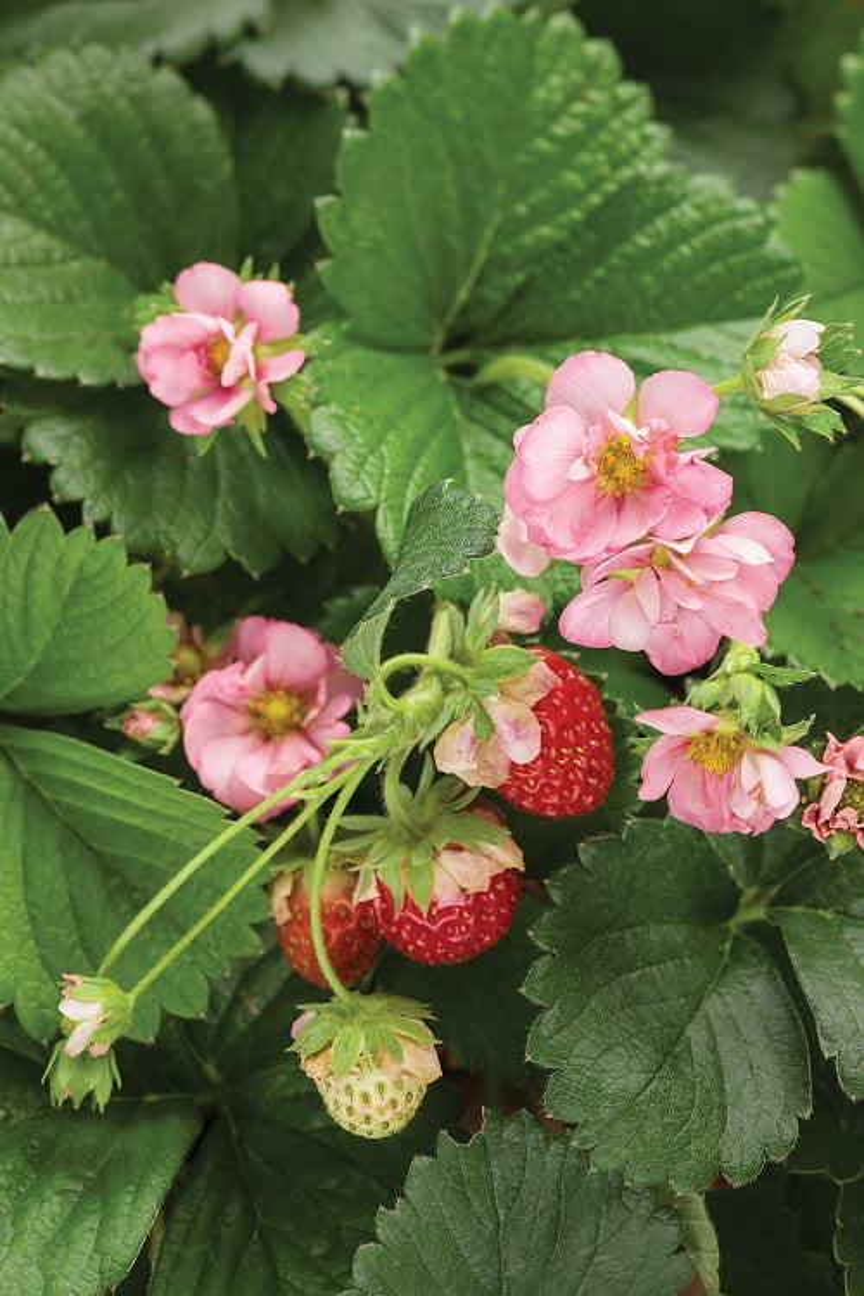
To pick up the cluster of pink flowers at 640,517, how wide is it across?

about 48 millimeters

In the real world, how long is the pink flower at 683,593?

about 36 millimeters

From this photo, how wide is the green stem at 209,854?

about 2 millimeters

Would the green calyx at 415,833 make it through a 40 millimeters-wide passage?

yes

